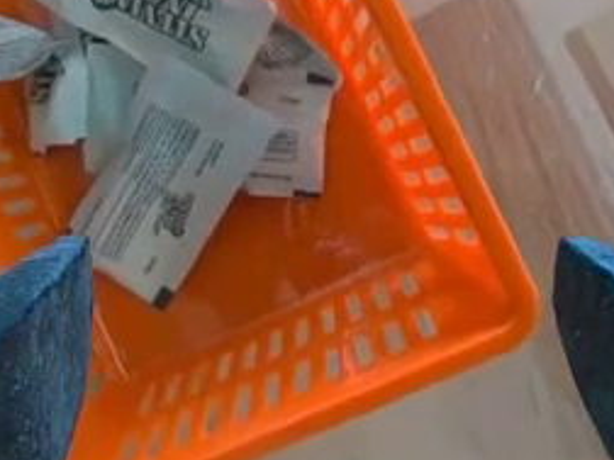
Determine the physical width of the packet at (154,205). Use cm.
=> That'd be about 2.9 centimetres.
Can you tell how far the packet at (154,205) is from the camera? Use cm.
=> 20.0 centimetres or so.
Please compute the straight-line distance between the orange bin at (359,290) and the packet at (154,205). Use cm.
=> 5.6 centimetres
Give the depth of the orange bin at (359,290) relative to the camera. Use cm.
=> I'd say 20.2 centimetres.
